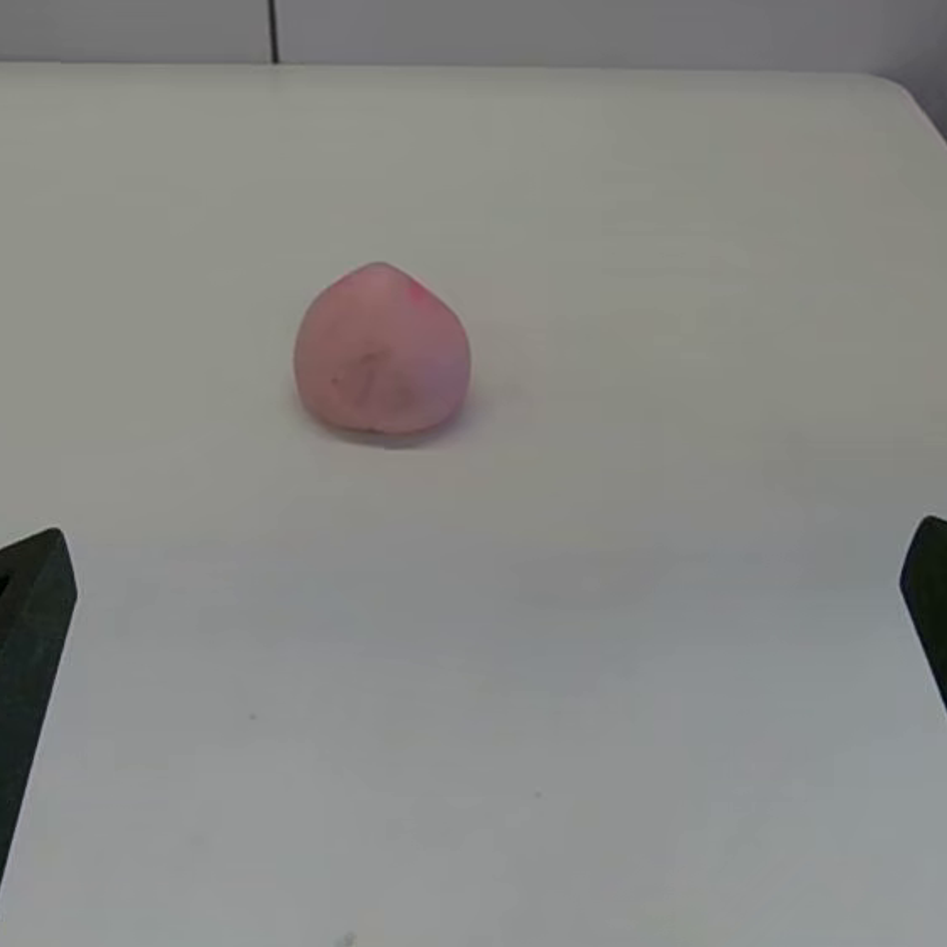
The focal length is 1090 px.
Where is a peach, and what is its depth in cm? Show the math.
Position in the image: (381, 349)
Endpoints: (382, 263), (382, 440)
Size in the image = 440 - 263 = 177 px
Real size ≈ 6.2 cm
Distance from the camera = focal length · real size / size in the image = 1090 · 6.2 / 177 = 38.2 cm
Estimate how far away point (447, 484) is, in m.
0.372
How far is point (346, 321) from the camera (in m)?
0.377
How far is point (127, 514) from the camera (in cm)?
36.4
